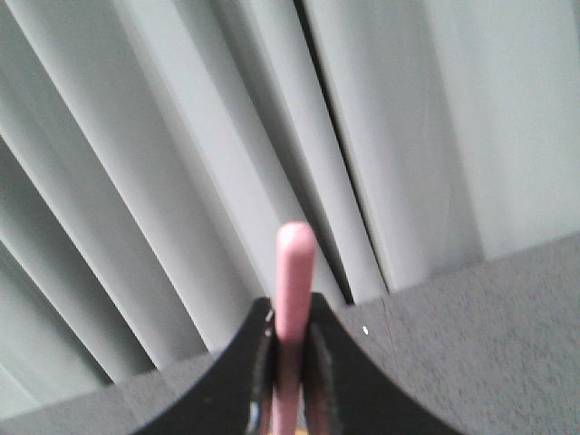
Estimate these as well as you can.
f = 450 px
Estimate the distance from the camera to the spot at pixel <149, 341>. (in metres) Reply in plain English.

The spot at pixel <149, 341> sits about 0.583 meters away.

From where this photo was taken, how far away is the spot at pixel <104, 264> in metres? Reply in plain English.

0.545 meters.

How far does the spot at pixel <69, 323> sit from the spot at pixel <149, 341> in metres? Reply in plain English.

0.100 meters

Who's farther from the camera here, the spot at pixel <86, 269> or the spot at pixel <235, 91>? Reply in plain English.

The spot at pixel <86, 269> is the more distant one.

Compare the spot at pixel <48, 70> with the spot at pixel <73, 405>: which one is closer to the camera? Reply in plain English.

The spot at pixel <48, 70> is the nearer one.

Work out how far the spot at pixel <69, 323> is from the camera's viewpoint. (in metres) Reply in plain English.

0.566 meters from the camera.

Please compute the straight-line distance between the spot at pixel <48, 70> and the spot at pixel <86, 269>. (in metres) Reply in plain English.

0.256 meters or so.

